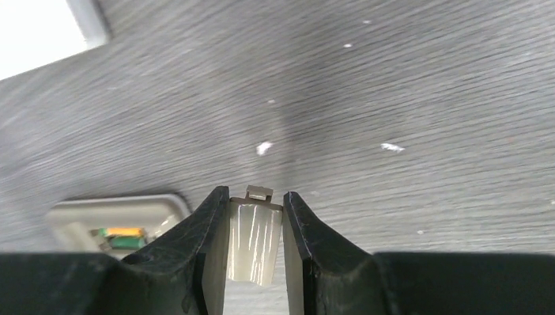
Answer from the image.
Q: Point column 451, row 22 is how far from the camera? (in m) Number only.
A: 0.131
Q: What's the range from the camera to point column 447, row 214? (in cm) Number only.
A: 17.0
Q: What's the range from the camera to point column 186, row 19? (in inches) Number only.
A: 6.4
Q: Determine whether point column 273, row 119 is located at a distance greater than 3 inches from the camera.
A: Yes
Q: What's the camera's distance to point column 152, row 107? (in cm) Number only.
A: 19.5
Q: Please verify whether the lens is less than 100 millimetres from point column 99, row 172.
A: No
